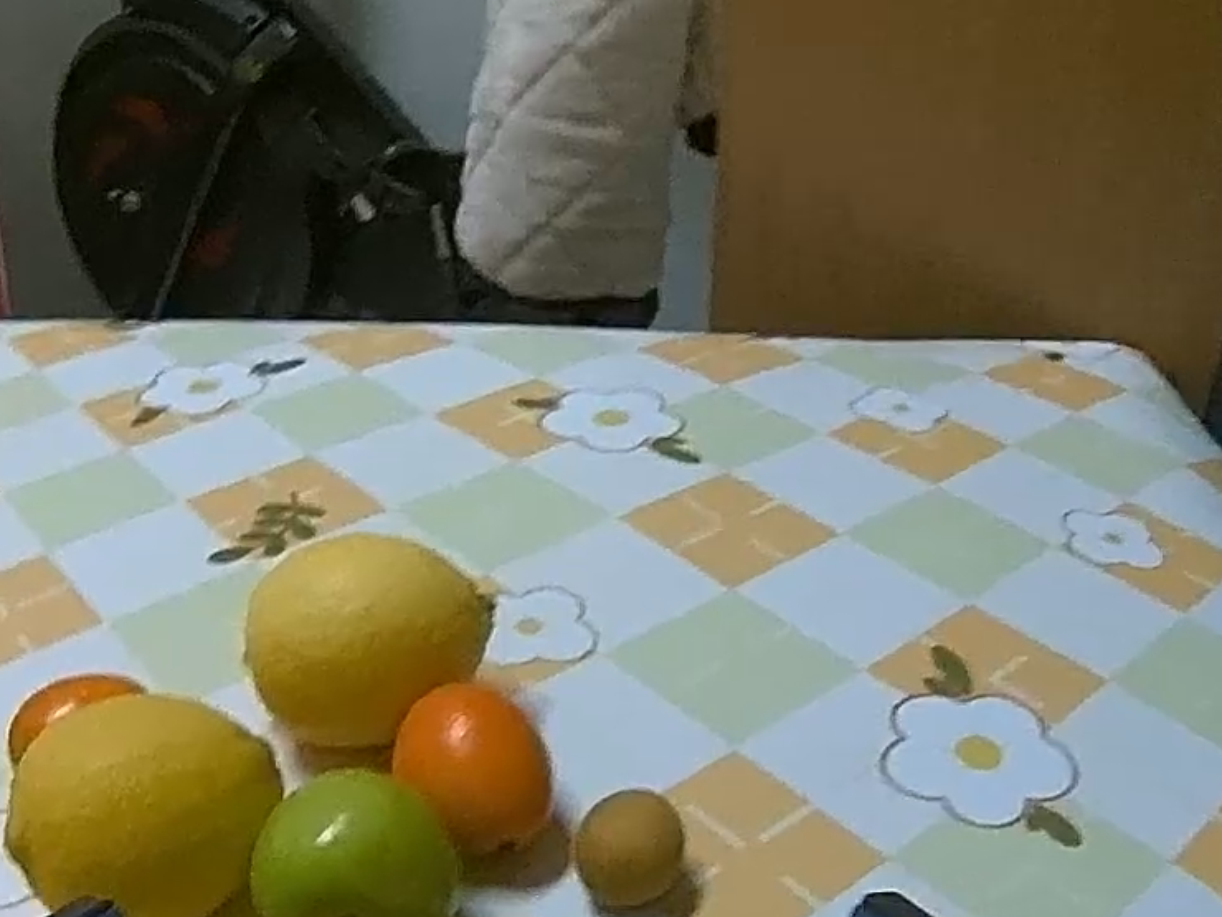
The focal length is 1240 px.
- If a robot used the orange tangerine located at x=474, y=769's position as its estimate of where the exercise bike located at x=215, y=95 is, which way would that estimate be off in the image, left or right?
- right
- If the small brown fruit located at x=628, y=845 tows the exercise bike located at x=215, y=95 behind it, which way is the pair heading in the image, left or right?
- right
- If this photo were placed immediately to the left of another photo, would the bright green fruit located at x=355, y=873 be closer to the join than to this photo's outer edge?
- no
- With depth measured from the camera, does `depth(the orange tangerine located at x=474, y=769) > depth(the exercise bike located at x=215, y=95)` hold?
- no
- If every pixel's x is replaced by image width minus x, does the small brown fruit located at x=628, y=845 then sit to the right or left of the bright green fruit located at x=355, y=873?
- left
- Turn the image a quarter turn counterclockwise. Which of the exercise bike located at x=215, y=95 or the orange tangerine located at x=474, y=769 would then be further right?
- the orange tangerine
